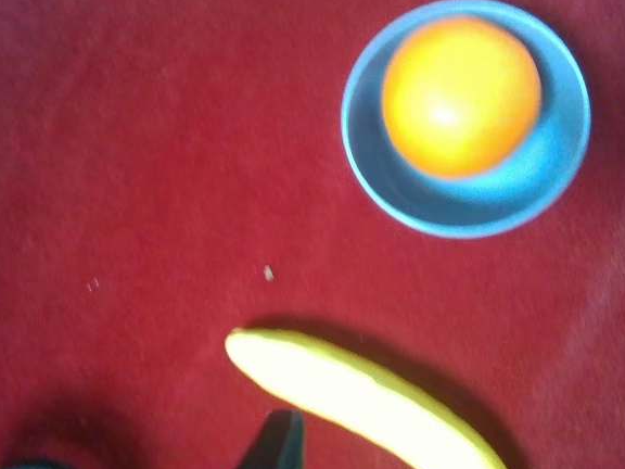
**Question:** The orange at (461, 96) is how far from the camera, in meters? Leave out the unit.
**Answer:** 0.325

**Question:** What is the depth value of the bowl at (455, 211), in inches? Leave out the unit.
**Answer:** 14.0

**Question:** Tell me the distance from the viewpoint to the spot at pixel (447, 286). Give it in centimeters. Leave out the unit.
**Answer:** 36.3

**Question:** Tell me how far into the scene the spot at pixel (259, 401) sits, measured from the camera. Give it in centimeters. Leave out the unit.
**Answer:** 37.7

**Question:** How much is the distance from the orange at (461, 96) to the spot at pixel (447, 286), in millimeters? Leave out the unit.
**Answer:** 104

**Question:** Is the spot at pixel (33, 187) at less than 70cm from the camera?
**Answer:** yep

